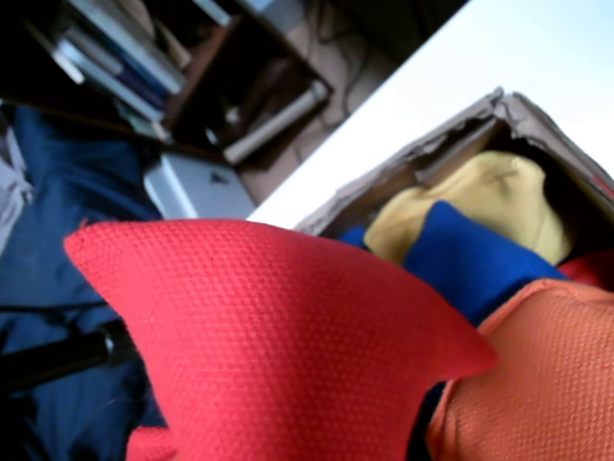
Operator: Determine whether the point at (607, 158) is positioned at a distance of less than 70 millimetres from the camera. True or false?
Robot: False
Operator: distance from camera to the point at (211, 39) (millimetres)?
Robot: About 530 millimetres.
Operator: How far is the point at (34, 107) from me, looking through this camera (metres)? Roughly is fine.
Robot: It's 0.47 metres away.
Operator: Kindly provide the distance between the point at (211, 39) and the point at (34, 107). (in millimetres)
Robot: Roughly 276 millimetres in a straight line.
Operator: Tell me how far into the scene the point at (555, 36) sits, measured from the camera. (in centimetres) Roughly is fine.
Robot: It's about 14 centimetres away.
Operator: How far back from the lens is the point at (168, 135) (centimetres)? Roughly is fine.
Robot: Depth: 61 centimetres.
